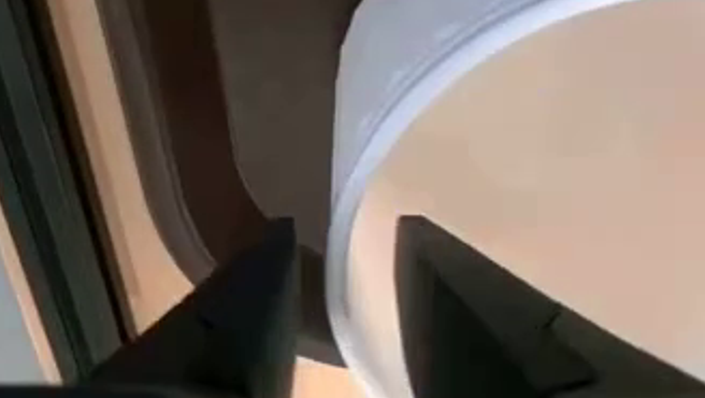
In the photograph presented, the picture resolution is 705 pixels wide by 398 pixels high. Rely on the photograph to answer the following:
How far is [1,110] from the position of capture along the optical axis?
169 mm

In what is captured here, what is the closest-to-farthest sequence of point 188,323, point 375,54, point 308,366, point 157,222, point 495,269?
point 188,323
point 495,269
point 375,54
point 157,222
point 308,366

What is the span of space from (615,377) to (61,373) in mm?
188

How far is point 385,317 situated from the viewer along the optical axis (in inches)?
4.71

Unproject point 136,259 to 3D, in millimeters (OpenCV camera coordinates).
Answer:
(-63, 17, 197)

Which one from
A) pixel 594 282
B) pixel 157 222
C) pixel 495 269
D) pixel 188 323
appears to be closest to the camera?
pixel 188 323

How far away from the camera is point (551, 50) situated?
16.6 cm

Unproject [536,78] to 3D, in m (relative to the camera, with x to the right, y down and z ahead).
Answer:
(0.042, -0.028, 0.167)

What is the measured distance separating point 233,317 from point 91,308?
0.144 meters

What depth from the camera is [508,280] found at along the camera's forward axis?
8.9cm

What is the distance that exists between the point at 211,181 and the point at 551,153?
86mm

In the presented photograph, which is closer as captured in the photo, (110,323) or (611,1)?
(611,1)

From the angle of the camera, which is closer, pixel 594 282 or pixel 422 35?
pixel 422 35

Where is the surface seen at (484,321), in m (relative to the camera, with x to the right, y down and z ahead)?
(0.014, 0.013, 0.079)

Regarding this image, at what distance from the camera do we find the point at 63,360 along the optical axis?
0.686 feet

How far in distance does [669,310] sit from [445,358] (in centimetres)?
6.4

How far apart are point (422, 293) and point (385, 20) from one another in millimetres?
56

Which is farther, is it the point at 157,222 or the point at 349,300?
the point at 157,222

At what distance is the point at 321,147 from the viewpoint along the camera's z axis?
0.628 feet

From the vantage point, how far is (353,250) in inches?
4.41

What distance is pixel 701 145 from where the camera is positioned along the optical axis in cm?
14.4

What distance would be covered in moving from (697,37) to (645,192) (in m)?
0.033

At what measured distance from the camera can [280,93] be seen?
184mm
